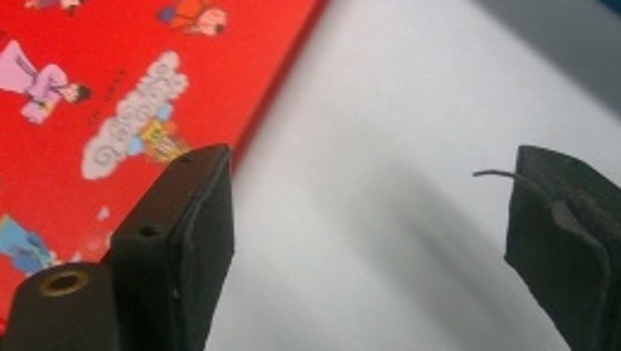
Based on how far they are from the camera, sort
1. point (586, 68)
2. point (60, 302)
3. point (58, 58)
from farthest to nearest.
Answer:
point (58, 58), point (586, 68), point (60, 302)

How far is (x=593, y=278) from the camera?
7.1cm

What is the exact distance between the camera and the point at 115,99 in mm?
153

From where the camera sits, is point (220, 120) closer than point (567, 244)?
No

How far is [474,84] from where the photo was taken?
14.3 cm

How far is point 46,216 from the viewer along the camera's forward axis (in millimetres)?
148

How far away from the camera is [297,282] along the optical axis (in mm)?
140

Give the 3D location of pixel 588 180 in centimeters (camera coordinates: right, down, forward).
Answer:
(4.4, 0.1, 8.1)

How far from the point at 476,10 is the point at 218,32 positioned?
0.248ft

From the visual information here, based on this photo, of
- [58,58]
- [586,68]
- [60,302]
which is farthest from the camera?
[58,58]

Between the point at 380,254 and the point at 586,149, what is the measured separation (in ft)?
0.199

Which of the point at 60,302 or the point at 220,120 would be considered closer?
the point at 60,302

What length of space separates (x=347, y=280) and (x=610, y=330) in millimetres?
75

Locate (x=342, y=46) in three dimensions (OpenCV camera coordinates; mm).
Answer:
(10, -38, 152)

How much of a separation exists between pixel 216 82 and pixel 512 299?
0.323 ft

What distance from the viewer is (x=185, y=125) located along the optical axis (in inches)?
5.80

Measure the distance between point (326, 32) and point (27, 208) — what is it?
100 millimetres

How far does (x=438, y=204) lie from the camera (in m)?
0.138

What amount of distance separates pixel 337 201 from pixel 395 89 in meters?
0.036

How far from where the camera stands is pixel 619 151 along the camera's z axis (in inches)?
5.22

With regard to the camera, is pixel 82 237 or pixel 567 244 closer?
pixel 567 244

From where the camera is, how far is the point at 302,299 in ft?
0.456

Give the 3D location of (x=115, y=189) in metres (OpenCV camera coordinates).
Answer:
(-0.054, 0.004, 0.146)
